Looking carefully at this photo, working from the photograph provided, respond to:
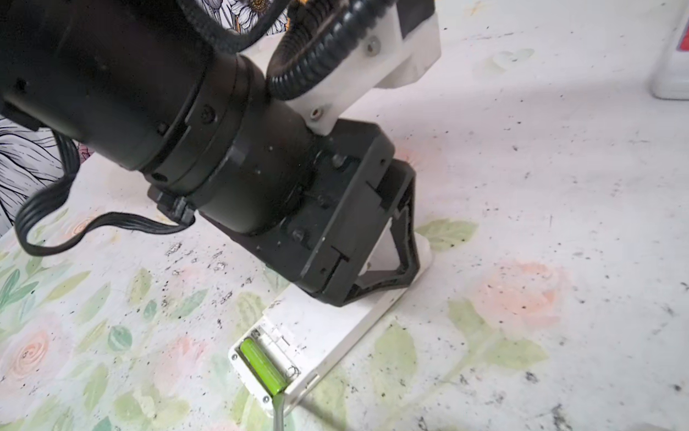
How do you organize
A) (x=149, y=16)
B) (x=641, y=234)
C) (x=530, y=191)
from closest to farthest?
(x=149, y=16), (x=641, y=234), (x=530, y=191)

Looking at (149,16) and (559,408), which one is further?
(559,408)

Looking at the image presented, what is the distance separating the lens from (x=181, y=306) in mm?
279

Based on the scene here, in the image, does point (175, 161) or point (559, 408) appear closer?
point (175, 161)

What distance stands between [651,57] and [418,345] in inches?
11.30

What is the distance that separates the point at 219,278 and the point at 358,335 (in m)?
0.137

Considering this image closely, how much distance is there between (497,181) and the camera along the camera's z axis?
0.291 m

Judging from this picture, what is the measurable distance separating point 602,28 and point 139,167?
1.371 ft

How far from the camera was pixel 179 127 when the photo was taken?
0.387 feet

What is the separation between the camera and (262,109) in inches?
5.44

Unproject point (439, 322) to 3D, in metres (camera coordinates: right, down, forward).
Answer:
(0.053, 0.059, 0.221)

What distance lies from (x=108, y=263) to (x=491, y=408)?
36.2 cm

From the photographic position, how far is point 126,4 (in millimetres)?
102

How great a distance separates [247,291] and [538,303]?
0.613ft

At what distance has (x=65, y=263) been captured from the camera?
37.5cm

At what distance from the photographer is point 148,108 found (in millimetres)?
110

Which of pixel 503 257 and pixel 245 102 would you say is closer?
pixel 245 102

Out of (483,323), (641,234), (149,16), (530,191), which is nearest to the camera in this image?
(149,16)

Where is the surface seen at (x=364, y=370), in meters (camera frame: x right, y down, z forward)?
(0.011, 0.084, 0.208)

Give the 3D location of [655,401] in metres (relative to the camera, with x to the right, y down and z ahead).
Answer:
(0.130, 0.075, 0.174)

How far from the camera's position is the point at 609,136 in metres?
0.296

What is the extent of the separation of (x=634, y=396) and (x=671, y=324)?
41mm

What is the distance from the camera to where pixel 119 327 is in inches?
11.03
